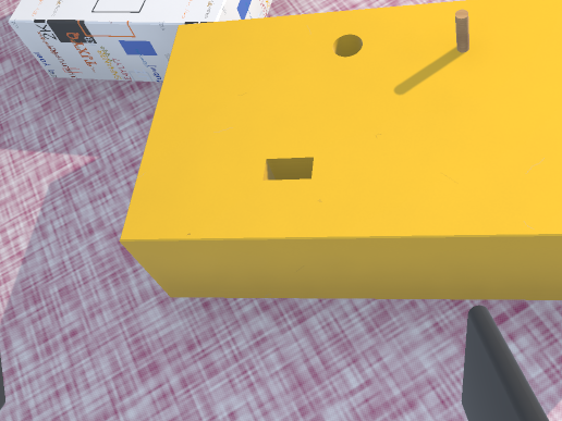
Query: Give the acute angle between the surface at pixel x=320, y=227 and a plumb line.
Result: around 90°
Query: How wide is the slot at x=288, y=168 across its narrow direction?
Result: around 10 millimetres
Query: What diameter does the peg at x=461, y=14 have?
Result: around 5 millimetres
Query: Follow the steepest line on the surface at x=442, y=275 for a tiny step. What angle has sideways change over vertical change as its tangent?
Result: around 0°
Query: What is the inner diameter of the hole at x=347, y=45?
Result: around 12 millimetres
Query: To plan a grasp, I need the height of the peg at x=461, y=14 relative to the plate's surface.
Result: around 18 millimetres
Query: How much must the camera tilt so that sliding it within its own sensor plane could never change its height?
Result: around 34°
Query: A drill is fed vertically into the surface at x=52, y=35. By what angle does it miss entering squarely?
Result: around 90°
